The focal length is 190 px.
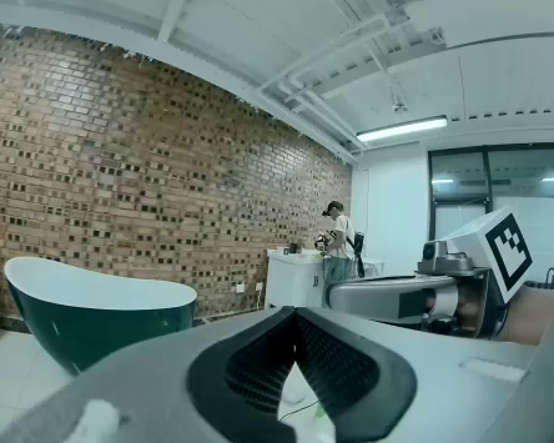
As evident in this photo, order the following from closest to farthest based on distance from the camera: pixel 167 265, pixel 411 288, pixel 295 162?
1. pixel 411 288
2. pixel 167 265
3. pixel 295 162

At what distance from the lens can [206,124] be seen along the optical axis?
1605 mm

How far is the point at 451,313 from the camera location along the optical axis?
10.0 cm

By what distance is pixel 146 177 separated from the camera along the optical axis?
1.340 m

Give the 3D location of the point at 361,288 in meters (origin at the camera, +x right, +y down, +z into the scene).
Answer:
(0.060, 0.049, 0.122)

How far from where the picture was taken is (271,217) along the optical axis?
2177 millimetres

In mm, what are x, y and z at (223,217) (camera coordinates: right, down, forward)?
(-520, -36, 1807)

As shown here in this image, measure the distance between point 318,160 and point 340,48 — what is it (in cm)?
160.2

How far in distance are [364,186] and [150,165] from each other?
3.160 meters

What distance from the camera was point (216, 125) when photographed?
1671 millimetres

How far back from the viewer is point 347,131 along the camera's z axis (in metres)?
2.461

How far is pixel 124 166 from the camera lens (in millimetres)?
1217

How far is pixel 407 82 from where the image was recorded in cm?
150.5

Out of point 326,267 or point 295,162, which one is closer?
point 326,267

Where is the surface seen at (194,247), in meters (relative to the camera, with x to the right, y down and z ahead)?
(-0.755, 0.239, 1.632)

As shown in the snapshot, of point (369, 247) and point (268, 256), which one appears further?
point (369, 247)

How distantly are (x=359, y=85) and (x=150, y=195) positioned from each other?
2.439 m

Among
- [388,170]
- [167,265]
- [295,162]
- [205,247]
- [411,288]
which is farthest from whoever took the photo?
[388,170]

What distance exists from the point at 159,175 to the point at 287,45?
1699 millimetres

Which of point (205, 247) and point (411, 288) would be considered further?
point (205, 247)

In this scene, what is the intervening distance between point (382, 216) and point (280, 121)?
2.206 meters

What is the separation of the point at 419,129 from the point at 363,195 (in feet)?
5.117

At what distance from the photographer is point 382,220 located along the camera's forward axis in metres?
2.859
